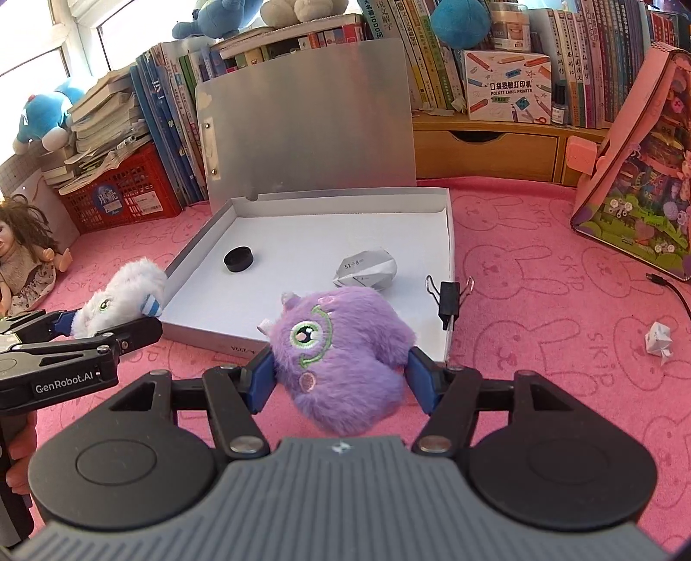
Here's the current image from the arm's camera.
What is the Euclidean distance between the spot at (x=208, y=338) and the spot at (x=144, y=352), in m? Leave out the unit.

0.102

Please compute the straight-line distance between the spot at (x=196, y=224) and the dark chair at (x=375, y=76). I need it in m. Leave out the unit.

not found

Can you tell me which is farther away, the spot at (x=340, y=153) or the spot at (x=109, y=469)?

spot at (x=340, y=153)

Can the camera see the black round cap right now?

yes

Let me know the depth of the crumpled paper ball at (x=366, y=272). I need it in m. Leave out the unit.

0.272

Need depth of the black binder clip from the camera. I need it in m. Leave out the unit.

0.228

Find the purple plush toy and give the pixel.

(x=341, y=350)

